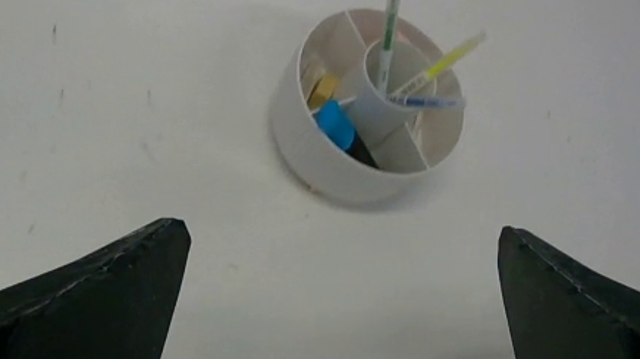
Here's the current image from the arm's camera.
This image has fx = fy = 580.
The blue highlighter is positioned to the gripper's left.
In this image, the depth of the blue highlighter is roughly 415 mm.
